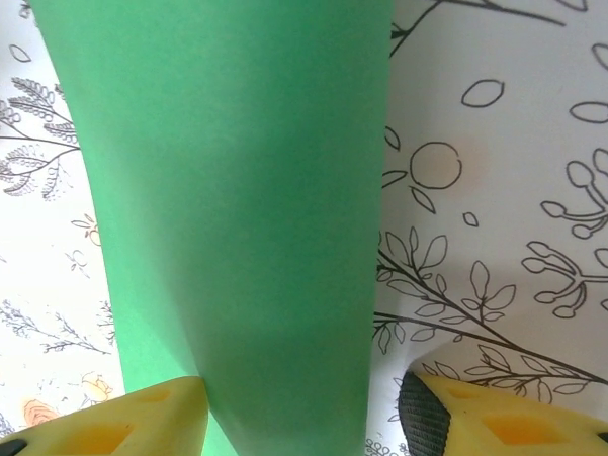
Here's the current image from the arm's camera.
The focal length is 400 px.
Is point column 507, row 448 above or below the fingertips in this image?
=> Below.
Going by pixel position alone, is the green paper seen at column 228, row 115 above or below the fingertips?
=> Above.
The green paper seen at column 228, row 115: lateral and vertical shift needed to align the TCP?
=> 1.3 cm left / 6.3 cm up.
